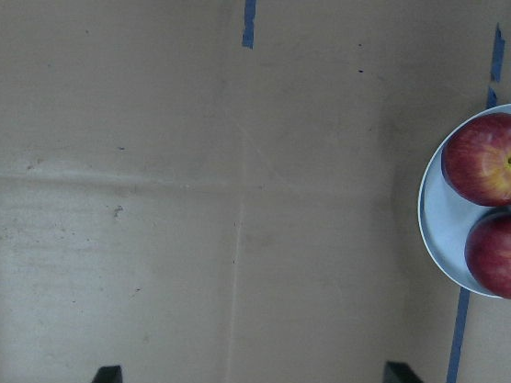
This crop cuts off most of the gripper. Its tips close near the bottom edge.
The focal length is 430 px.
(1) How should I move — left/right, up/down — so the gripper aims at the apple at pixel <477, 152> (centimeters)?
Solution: Right by 19.6 cm, up by 9.5 cm.
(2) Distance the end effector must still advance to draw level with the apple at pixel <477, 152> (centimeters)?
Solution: 19.8 cm.
